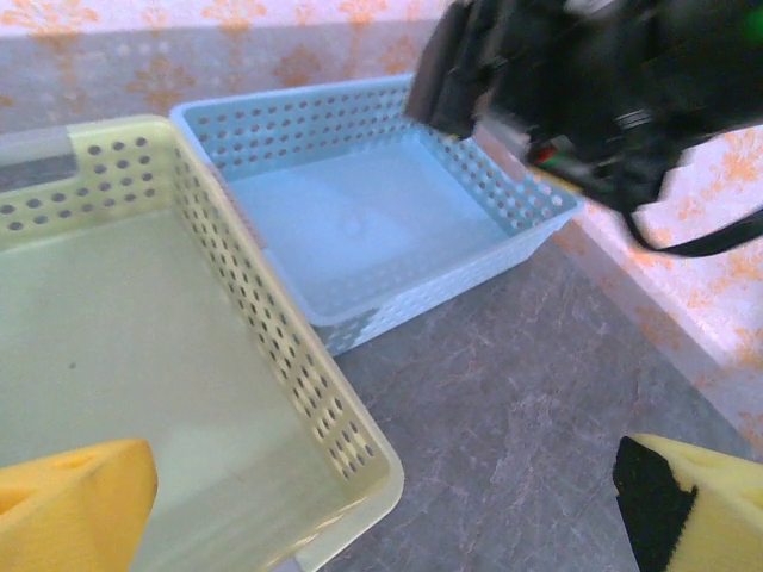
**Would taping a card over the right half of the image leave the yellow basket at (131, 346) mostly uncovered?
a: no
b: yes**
b

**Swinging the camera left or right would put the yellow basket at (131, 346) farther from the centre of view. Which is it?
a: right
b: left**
a

